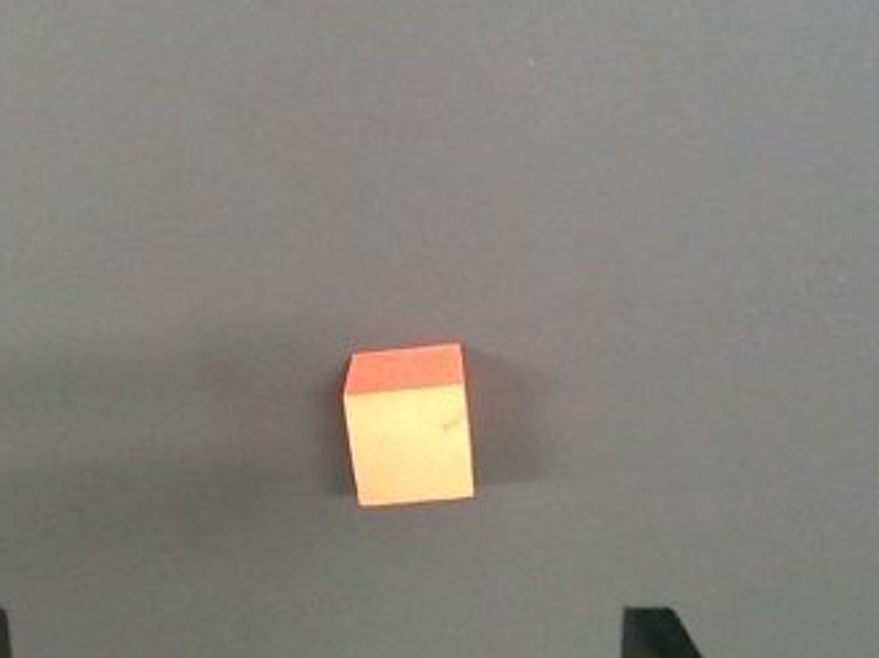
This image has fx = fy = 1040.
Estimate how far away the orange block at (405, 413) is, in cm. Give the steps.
Physical size ≈ 8.1 cm
Edge pixels: (400, 350), (414, 503)
Size in pixels = √((414 − 400)² + (503 − 350)²) = 154 px
Distance from the camera = focal length × physical size ÷ size in pixels = 1040 × 8.1 ÷ 154 = 54.7 cm
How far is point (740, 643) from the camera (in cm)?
61.1
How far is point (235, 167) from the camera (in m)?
0.553
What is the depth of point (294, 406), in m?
0.589
